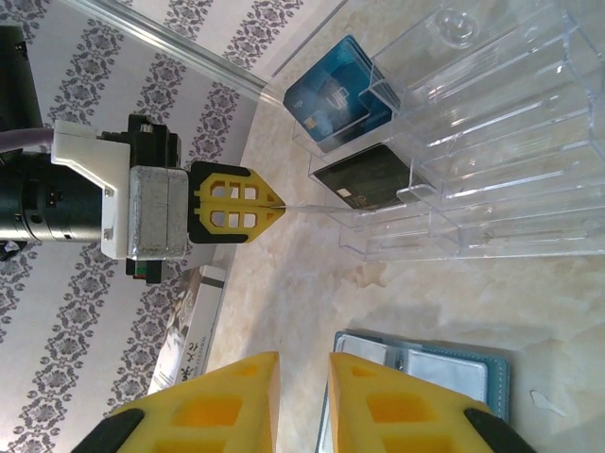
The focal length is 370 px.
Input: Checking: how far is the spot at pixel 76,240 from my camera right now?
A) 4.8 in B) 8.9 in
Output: B
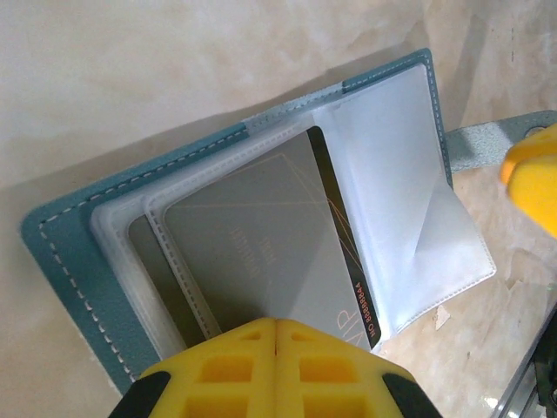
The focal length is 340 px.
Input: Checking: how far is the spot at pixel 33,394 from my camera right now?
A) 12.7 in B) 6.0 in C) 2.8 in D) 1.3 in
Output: C
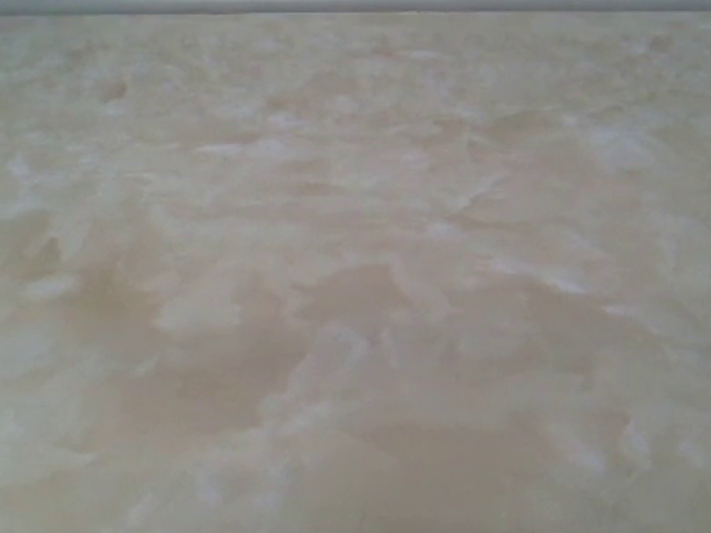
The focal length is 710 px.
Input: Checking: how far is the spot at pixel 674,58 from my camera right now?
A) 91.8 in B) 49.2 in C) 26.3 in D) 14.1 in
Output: D
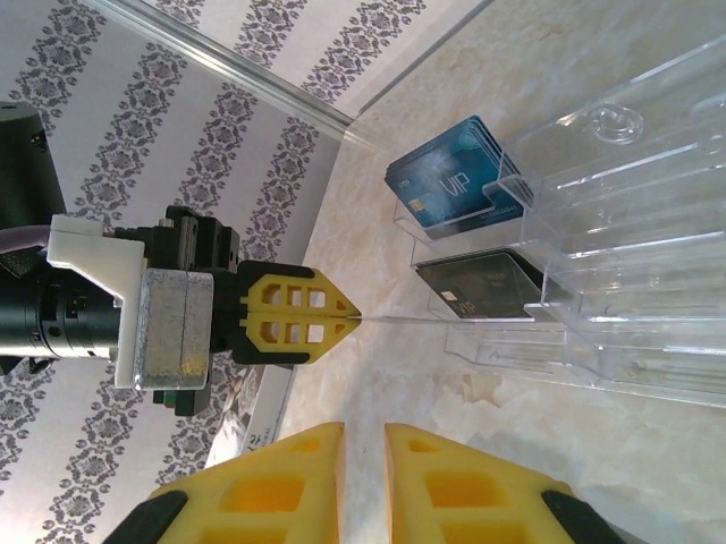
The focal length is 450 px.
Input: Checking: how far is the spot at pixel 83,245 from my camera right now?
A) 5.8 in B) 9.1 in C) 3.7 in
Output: A
